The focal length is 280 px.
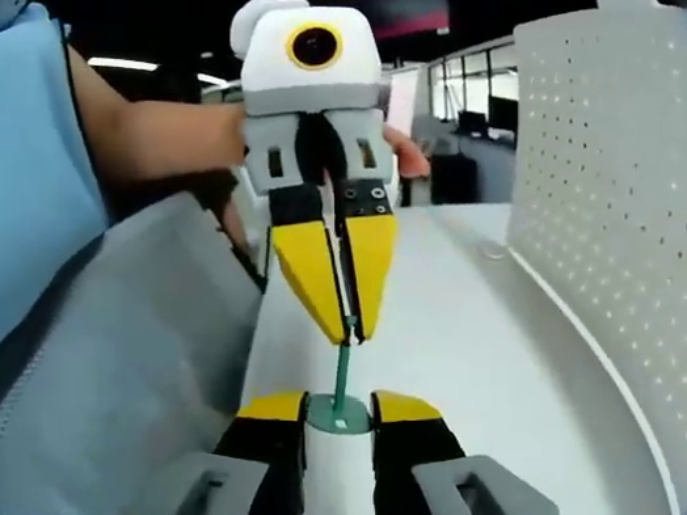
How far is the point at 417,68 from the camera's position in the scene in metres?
0.631

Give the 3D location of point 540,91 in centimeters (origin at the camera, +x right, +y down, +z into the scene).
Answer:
(26.1, -22.1, 24.8)

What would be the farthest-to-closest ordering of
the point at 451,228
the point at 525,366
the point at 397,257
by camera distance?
1. the point at 451,228
2. the point at 397,257
3. the point at 525,366

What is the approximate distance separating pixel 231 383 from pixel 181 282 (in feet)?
0.385

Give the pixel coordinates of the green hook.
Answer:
[340, 391]

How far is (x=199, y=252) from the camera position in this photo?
29.7 centimetres

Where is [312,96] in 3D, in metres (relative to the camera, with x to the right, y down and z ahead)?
(-0.017, -0.089, 0.135)

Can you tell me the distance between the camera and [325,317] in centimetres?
9.6

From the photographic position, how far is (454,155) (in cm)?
243.4

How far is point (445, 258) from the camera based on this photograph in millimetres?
412

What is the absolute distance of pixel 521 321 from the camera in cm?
27.5

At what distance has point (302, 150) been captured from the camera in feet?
0.452

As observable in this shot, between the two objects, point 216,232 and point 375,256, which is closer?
point 375,256

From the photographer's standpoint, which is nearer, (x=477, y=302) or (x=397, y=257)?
(x=477, y=302)

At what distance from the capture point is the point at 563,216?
267 mm

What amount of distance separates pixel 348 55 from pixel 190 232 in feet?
0.867

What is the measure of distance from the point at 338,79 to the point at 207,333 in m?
0.260

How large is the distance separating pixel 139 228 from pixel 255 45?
0.706 ft
